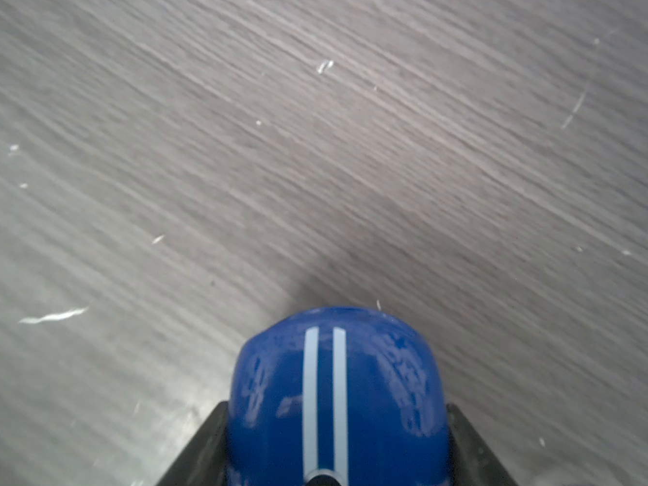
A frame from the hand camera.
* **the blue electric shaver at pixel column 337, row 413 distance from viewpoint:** 2.7 inches
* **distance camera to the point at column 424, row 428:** 2.7 inches
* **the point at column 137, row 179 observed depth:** 4.7 inches
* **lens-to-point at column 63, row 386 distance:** 4.8 inches
